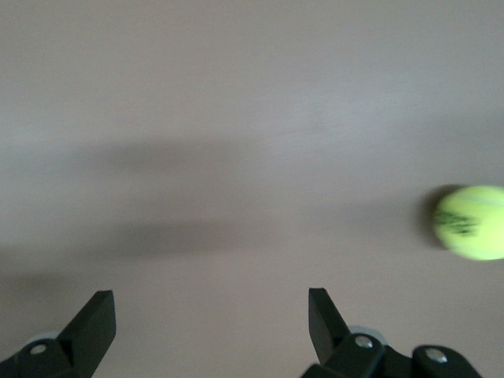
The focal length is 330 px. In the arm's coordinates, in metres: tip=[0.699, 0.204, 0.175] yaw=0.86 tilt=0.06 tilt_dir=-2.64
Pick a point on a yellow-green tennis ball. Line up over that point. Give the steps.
Yellow-green tennis ball: at (468, 220)
Spot straight below the gripper: (231, 216)
Error right in the picture ≈ 0.215 m
Error up in the picture ≈ 0.003 m
Picture right, in the arm's axes = (cos(yaw), sin(yaw)) = (cos(0.86), sin(0.86)) = (0.652, 0.758)
Picture up, in the arm's axes = (-sin(yaw), cos(yaw)) = (-0.758, 0.652)
Move = error right × picture right + error up × picture up = 0.215 × (0.652, 0.758) + 0.003 × (-0.758, 0.652) = (0.138, 0.165) m
Goal = tip + move = (0.699, 0.204) + (0.138, 0.165) = (0.837, 0.369) m
Length of the move = √(0.138² + 0.165²) = 0.215 m
Lined up before moving (within 0.02 m)? 0.215 ≥ 0.02, so no
